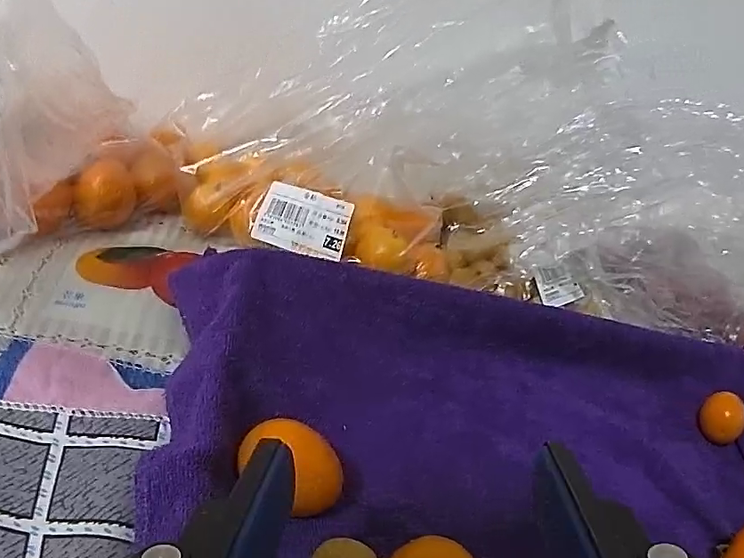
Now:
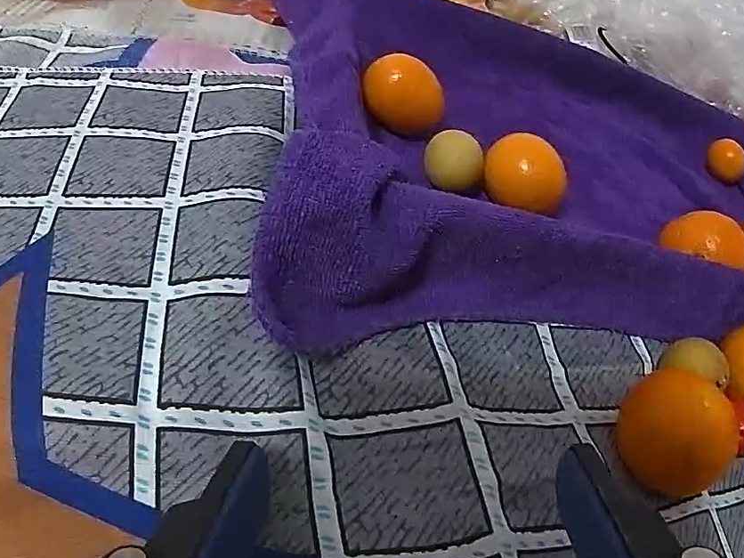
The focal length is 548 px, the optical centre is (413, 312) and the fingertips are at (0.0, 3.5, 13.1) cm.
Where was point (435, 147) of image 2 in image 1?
out of view
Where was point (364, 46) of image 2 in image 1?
[255, 377]
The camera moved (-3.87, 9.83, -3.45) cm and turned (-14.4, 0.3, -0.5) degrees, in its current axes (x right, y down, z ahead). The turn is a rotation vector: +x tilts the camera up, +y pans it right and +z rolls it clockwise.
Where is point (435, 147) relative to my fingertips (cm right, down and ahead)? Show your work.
Match in image 1: out of view, so can't triangulate
Depth ~ 19.7 cm
Right of the camera ~ 0.8 cm
Down from the camera ~ -6.1 cm
Offset = (right, down, depth) - fingertips = (0.8, -6.1, 19.7) - (0.0, 3.5, 13.1) = (0.8, -9.6, 6.6) cm
Between the fingers? no
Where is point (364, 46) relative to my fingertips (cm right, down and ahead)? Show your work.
Match in image 1: (255, 377)
Lens distortion: too large to triangulate
Depth ~ 23.7 cm
Right of the camera ~ -2.3 cm
Down from the camera ~ -12.6 cm
Offset = (right, down, depth) - fingertips = (-2.3, -12.6, 23.7) - (0.0, 3.5, 13.1) = (-2.3, -16.1, 10.6) cm
Between the fingers? no
